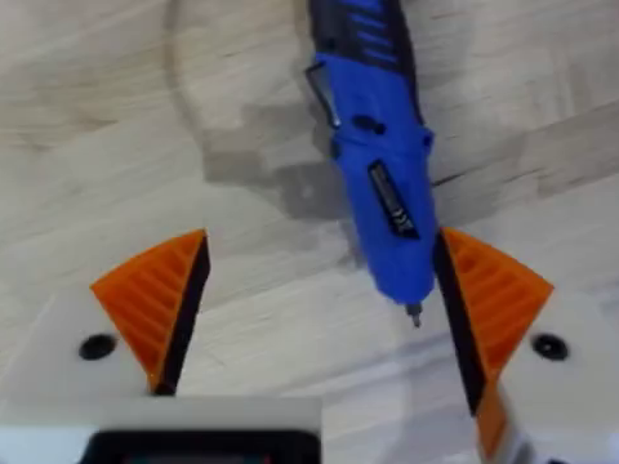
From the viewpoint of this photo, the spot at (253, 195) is thirty centimetres away.
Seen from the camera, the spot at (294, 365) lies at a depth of thirty-five centimetres.
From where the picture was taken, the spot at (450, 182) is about thirty centimetres away.
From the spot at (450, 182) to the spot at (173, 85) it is eighteen centimetres.
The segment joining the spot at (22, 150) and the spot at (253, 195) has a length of fourteen centimetres.
